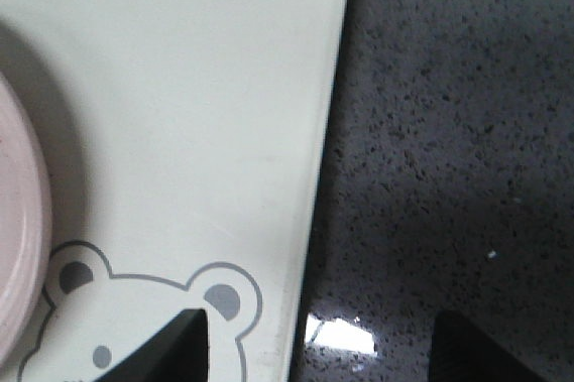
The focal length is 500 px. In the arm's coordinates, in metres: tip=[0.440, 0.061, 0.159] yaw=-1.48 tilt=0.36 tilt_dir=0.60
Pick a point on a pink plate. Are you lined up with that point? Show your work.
Pink plate: pixel (25, 212)
Spot straight below the gripper: (358, 283)
Error right in the image ≈ -0.151 m
Error up in the image ≈ 0.026 m
Image right, in the arm's axes = (cos(yaw), sin(yaw)) = (cos(-1.48), sin(-1.48)) = (0.091, -0.996)
Image up, in the arm's axes = (-sin(yaw), cos(yaw)) = (0.996, 0.091)
Move = error right × image right + error up × image up = -0.151 × (0.091, -0.996) + 0.026 × (0.996, 0.091) = (0.012, 0.153) m
New position = tip + move = (0.440, 0.061) + (0.012, 0.153) = (0.452, 0.214) m
Distance to move = √(0.012² + 0.153²) = 0.153 m
Lined up (within 0.02 m)? 0.153 ≥ 0.02, so no
